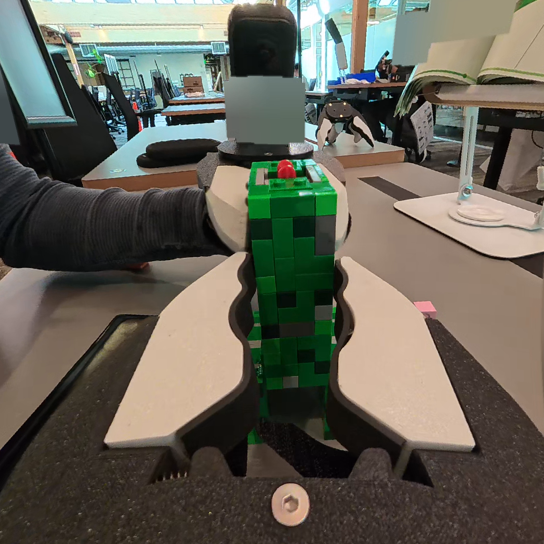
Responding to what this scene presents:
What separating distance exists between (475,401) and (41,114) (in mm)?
991

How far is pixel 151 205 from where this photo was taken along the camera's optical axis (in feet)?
1.064

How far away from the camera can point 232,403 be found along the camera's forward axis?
68 millimetres

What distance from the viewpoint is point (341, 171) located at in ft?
0.707

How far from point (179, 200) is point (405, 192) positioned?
44.3 centimetres

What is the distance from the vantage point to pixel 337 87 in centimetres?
350.9

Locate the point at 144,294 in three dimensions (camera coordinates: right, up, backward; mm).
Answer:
(-131, -24, -341)

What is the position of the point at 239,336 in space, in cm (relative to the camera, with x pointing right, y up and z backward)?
(-0.9, -1.8, -8.8)

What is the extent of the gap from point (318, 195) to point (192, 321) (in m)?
0.062

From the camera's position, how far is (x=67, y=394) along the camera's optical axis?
223mm

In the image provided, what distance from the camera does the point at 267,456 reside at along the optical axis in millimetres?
177

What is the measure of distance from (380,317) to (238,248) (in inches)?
3.36

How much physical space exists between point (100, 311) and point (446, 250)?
387 millimetres

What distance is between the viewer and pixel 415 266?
35.1cm

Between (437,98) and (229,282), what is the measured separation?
1.674 ft

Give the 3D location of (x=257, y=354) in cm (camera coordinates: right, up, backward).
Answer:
(-0.7, -4.1, -16.1)

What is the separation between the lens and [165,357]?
8.1 cm

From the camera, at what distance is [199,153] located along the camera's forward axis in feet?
2.574
